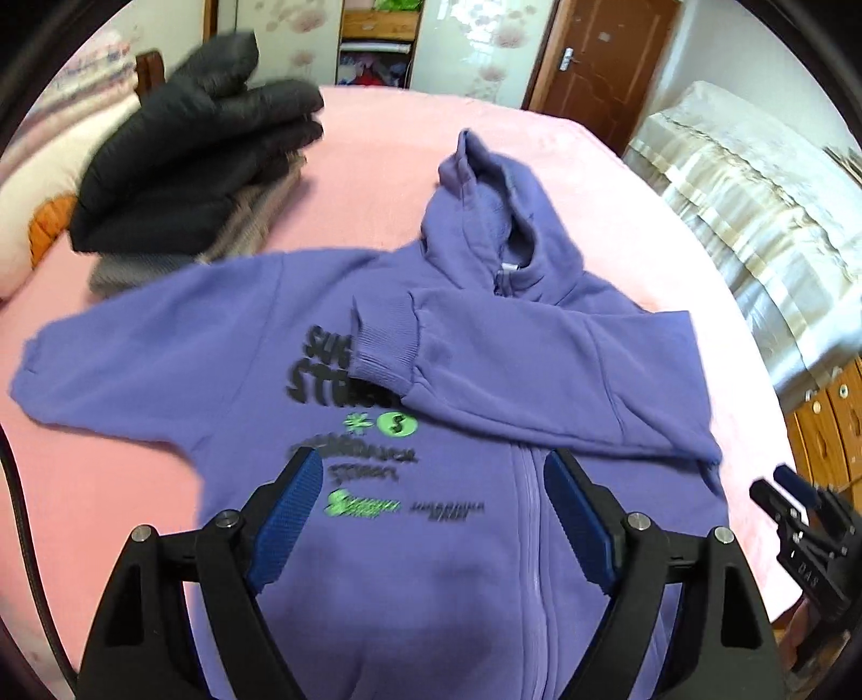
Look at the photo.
Along the camera axes (x right, y down, z forward), how far is the purple zip hoodie from the camera in each direction? Give signed values in centimetres.
[0.2, 0.2, 25.7]
Please provide the camera-relative position of the ribbed cuff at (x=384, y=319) as an (x, y, z) triple in centimetres, using the convention x right, y down, z forward.
[-3.9, -3.9, 27.7]
